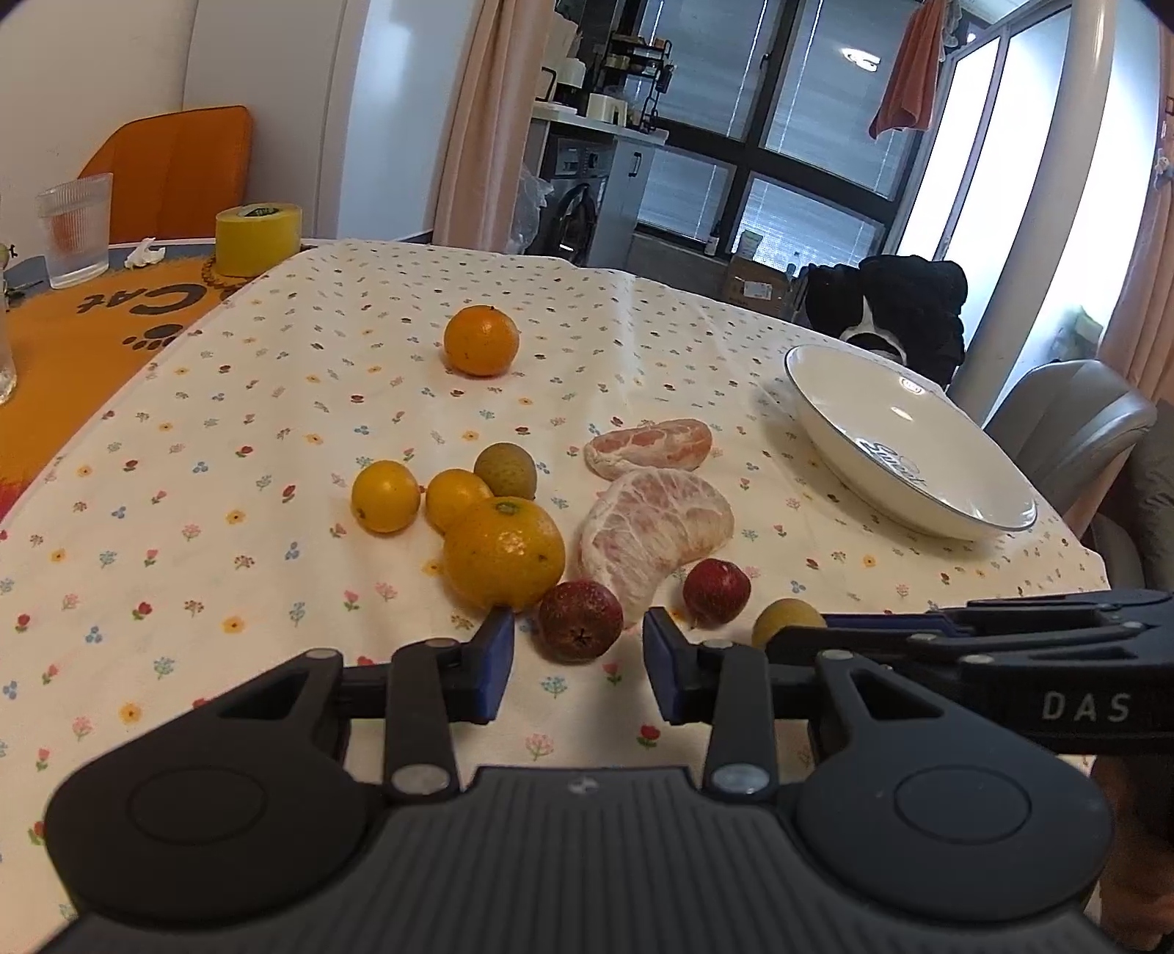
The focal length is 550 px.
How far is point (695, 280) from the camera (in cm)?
261.8
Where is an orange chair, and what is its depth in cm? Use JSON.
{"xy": [177, 169], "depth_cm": 66.9}
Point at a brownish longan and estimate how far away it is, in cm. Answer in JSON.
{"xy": [505, 470], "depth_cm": 20.7}
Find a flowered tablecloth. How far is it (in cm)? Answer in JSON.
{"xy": [221, 573], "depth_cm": 15.6}
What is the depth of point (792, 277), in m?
2.459
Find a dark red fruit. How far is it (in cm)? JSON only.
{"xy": [580, 621], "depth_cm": 15.8}
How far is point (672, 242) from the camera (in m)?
2.653
